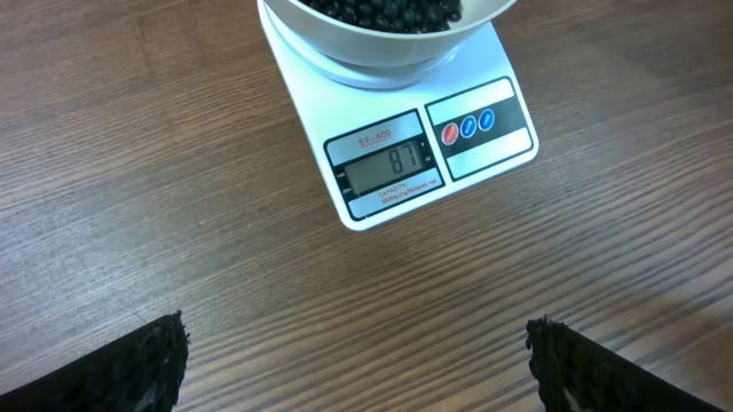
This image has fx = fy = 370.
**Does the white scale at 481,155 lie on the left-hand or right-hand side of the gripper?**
right

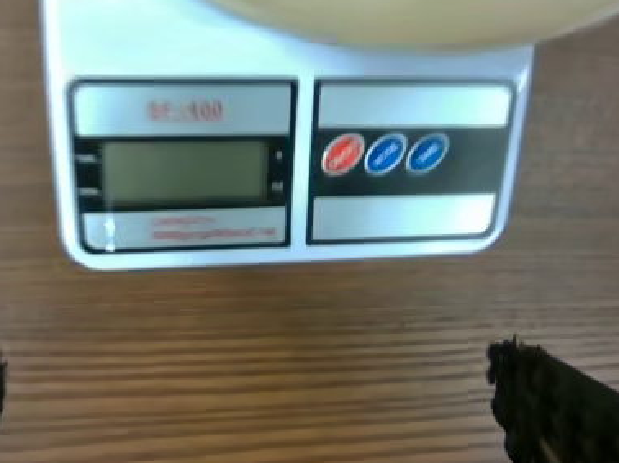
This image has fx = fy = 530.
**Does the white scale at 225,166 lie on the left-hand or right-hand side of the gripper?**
left

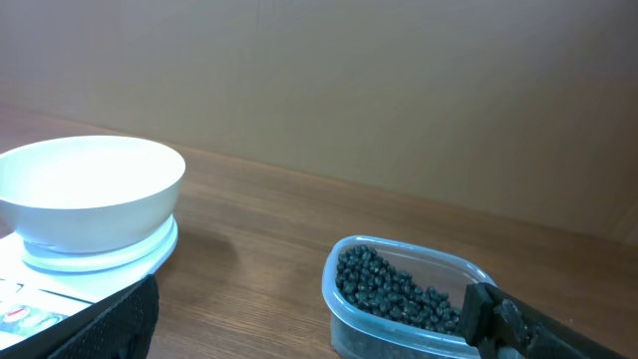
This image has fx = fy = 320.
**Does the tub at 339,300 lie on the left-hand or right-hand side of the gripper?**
right

